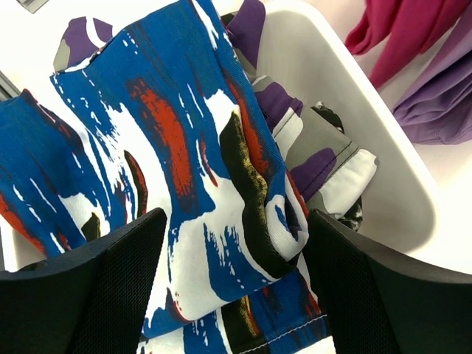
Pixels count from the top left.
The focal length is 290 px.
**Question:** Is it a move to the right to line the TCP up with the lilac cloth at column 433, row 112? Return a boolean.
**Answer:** True

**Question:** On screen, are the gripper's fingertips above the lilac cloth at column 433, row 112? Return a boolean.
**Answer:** False

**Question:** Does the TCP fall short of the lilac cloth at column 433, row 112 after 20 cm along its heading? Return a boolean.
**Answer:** False

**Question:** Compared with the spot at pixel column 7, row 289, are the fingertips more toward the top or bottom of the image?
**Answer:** Top

